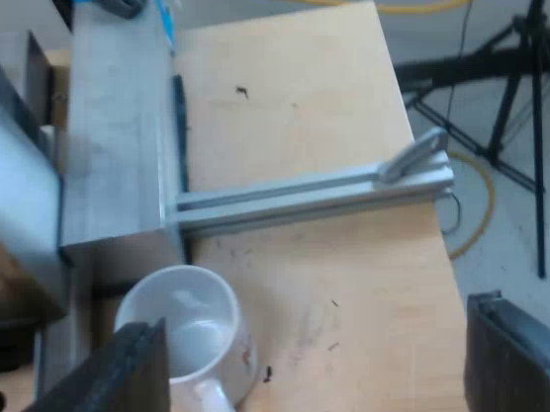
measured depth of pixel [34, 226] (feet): 1.4
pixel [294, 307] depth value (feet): 1.6
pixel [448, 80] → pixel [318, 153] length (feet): 3.5
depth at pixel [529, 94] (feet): 4.8
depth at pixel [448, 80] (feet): 5.0
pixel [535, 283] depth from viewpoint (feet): 4.1
